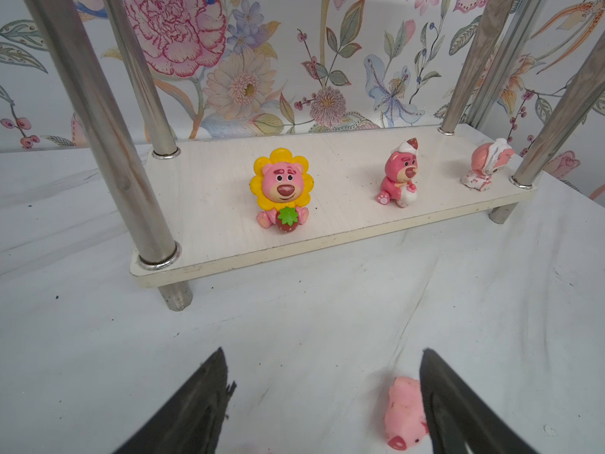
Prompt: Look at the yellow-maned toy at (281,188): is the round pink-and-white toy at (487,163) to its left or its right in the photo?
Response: right

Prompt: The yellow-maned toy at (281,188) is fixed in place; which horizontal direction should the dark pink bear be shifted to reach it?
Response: left

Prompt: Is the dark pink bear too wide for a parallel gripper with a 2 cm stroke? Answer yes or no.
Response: yes

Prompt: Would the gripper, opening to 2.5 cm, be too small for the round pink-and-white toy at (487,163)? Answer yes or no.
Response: yes

